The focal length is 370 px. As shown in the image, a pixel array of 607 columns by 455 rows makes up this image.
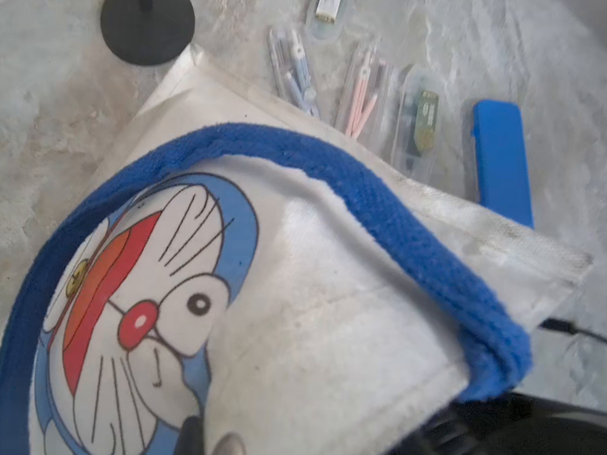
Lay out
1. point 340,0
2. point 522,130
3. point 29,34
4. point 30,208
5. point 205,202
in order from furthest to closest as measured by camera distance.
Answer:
point 522,130, point 340,0, point 29,34, point 30,208, point 205,202

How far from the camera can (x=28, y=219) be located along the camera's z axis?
1.051 ft

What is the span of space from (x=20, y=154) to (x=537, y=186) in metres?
0.569

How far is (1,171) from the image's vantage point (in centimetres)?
32.1

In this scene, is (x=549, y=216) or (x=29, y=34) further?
(x=549, y=216)

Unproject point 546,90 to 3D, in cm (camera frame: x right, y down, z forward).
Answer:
(27.6, -15.5, 53.1)

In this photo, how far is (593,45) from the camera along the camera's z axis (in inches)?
22.34

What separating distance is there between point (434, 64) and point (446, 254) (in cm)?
44.9

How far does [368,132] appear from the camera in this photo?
1.470 ft

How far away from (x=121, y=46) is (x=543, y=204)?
49.8 centimetres

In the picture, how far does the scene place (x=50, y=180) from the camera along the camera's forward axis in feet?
1.096

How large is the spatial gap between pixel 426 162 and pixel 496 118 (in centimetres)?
9.2

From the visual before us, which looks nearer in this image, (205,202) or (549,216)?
(205,202)

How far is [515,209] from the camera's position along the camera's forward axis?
46.0cm

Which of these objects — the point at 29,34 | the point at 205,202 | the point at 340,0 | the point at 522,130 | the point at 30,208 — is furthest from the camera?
the point at 522,130

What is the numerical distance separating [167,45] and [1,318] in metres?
0.323

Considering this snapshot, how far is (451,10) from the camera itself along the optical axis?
523mm

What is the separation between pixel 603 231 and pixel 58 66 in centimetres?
62.6

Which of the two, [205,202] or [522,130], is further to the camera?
[522,130]

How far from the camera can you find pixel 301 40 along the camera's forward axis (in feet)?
1.482

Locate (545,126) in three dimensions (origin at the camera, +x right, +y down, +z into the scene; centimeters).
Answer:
(26.8, -11.1, 51.8)

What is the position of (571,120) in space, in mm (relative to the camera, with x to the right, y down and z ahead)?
(299, -119, 530)

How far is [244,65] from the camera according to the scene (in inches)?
16.72
